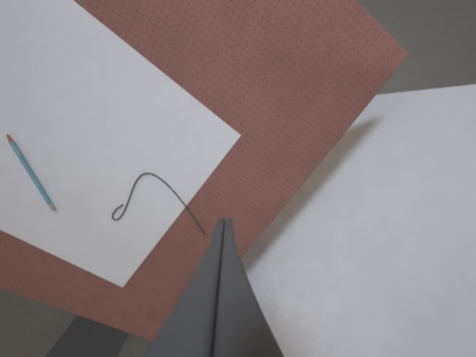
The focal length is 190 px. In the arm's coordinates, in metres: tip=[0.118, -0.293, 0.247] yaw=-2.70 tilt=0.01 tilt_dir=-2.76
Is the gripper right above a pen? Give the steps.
Pen: pixel (30, 172)
Spot straight below the gripper: (228, 159)
Error right in the image: about -0.338 m
Error up in the image: about -0.007 m
Image right, in the arm's axes = (cos(yaw), sin(yaw)) = (cos(-2.70), sin(-2.70)) = (-0.904, -0.427)
Image up, in the arm's axes = (-sin(yaw), cos(yaw)) = (0.427, -0.904)
Move = error right * image right + error up * image up = -0.338 * (-0.904, -0.427) + (-0.007) * (0.427, -0.904) = (0.303, 0.151) m
Goal = tip + move = (0.118, -0.293) + (0.303, 0.151) = (0.421, -0.142) m
Length of the move = sqrt(0.303^2 + 0.151^2) = 0.339 m
Lined up (within 0.02 m)? 0.339 >= 0.02, so no
